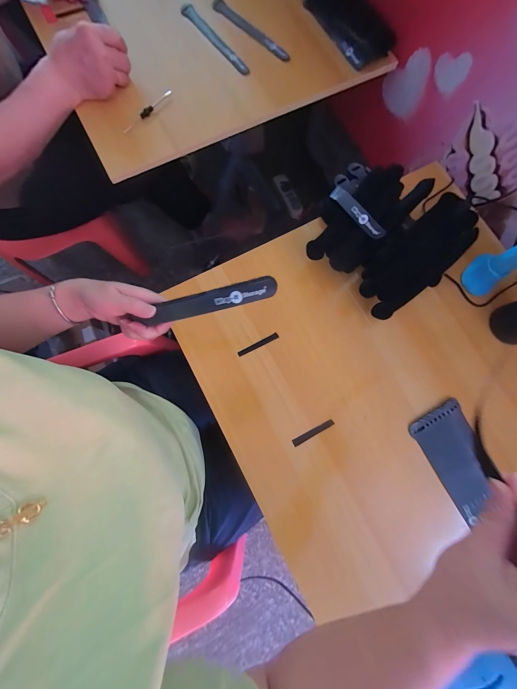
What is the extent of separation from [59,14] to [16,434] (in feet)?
2.874

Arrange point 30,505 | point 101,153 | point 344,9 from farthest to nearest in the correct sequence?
point 344,9
point 101,153
point 30,505

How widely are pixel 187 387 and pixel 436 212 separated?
53.3cm

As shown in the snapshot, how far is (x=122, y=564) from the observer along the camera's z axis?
0.595ft

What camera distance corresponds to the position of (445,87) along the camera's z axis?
18.94 inches

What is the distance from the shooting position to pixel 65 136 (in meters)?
0.462

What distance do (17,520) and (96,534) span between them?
52 mm

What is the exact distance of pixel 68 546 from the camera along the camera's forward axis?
0.177 meters

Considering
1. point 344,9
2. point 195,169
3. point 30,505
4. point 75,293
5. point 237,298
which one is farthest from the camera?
point 195,169

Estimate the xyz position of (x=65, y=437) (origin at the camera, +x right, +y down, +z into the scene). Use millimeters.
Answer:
(-163, 78, 209)

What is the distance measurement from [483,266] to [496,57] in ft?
1.099

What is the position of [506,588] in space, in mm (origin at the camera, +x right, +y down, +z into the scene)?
(159, 156, 158)

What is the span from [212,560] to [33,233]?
2.790ft

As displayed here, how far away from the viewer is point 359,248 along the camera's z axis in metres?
0.387

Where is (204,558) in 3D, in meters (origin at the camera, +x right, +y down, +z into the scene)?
(-0.094, 0.372, 0.429)

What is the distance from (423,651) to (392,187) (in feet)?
1.838

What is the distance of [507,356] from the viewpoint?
522 millimetres

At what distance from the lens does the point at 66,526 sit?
0.183 meters

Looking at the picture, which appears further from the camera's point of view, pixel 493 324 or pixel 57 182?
pixel 57 182

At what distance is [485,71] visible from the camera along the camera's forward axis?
42.5 cm

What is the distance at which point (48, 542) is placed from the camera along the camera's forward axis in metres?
0.173

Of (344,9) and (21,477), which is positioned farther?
(344,9)

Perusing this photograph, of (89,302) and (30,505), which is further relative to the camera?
(89,302)
